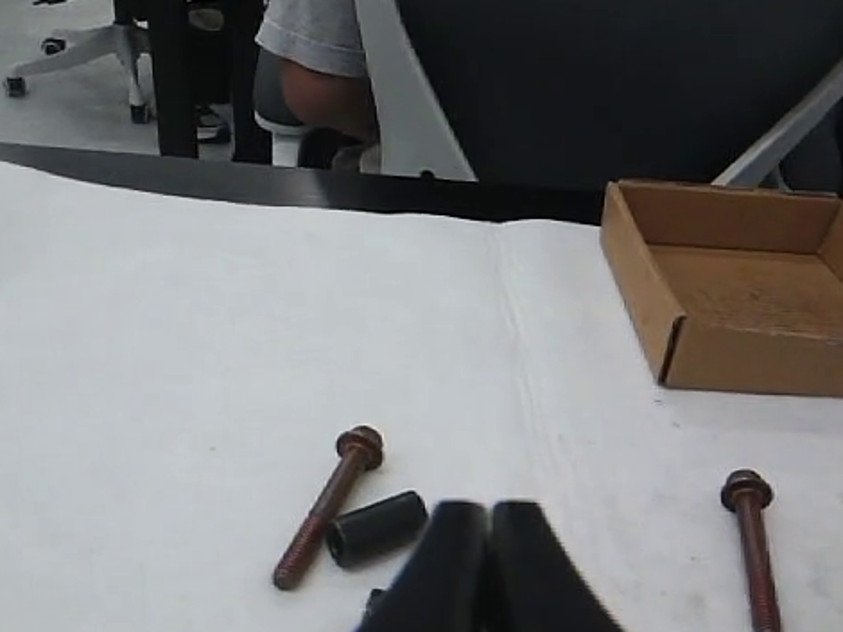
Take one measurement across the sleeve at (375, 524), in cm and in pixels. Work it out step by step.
True size ≈ 1.8 cm
Endpoints: (369, 505), (386, 553)
Size in pixels = √((386 − 369)² + (553 − 505)²) = 51 px
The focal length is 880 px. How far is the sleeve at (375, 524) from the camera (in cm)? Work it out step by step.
Depth = focal length × true size / size in pixels = 880 × 1.8 / 51 = 31.1 cm
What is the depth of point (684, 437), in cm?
39.9
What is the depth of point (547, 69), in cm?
70.7
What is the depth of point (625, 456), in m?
0.383
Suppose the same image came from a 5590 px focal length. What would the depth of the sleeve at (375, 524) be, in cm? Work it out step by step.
Depth = focal length × true size / size in pixels = 5590 × 1.8 / 51 = 197.3 cm
